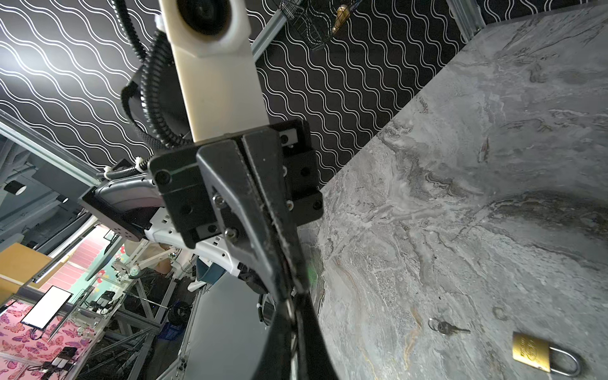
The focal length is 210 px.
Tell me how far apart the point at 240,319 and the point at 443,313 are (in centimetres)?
49.4

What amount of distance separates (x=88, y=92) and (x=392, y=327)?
79.6 cm

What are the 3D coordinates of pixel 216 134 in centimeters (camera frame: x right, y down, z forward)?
(-4.6, -2.8, 12.7)

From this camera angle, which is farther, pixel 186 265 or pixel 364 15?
pixel 186 265

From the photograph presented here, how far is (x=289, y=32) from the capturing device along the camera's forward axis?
54.9cm

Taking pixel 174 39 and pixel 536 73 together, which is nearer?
pixel 174 39

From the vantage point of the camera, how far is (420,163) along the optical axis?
0.445 meters

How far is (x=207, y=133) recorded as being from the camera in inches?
4.92

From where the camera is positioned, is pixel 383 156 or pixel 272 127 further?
pixel 383 156

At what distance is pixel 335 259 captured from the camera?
0.464 metres

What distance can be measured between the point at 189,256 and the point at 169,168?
1.259m

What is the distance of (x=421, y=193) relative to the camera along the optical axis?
0.402 metres

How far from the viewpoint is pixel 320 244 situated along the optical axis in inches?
20.86

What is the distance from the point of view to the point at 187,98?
0.115 metres

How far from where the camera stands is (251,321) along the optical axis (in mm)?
541

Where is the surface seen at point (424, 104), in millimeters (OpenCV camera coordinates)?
(335, -192, 543)

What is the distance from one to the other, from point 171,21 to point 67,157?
73.1 centimetres
